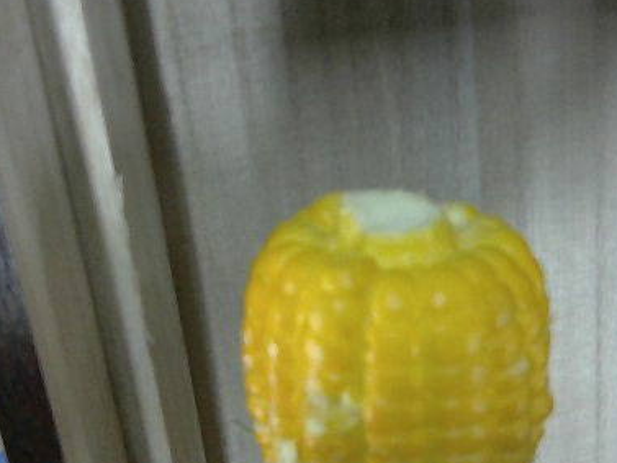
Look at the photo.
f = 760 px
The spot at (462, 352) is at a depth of 4.1 in.
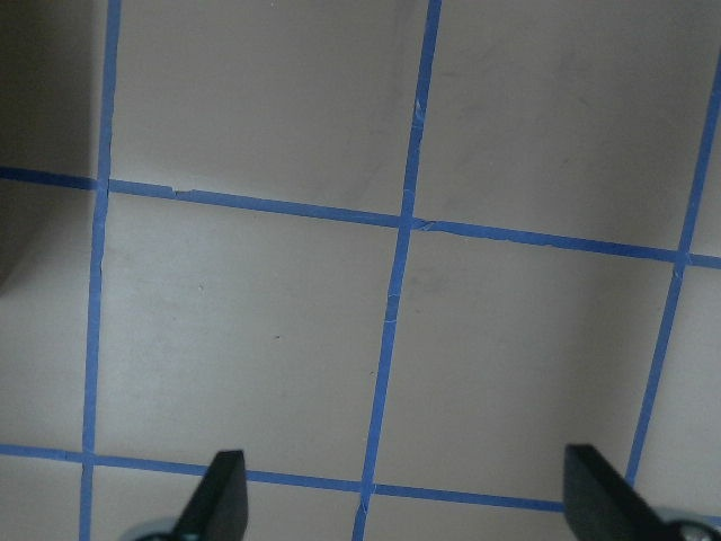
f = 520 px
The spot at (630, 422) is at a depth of 18.6 in.
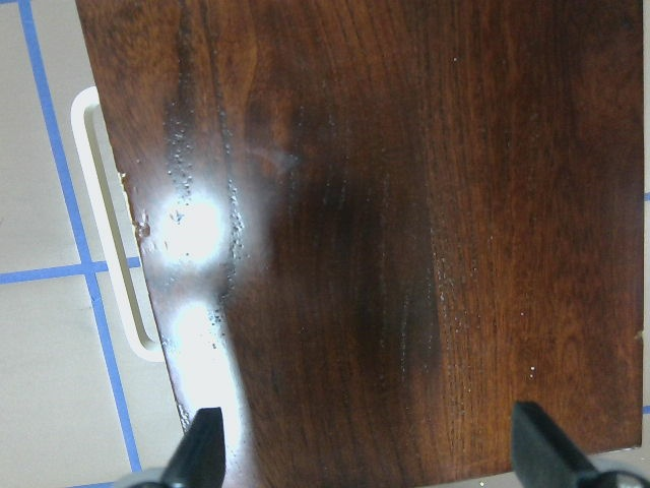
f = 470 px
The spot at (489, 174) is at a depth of 9.2 in.
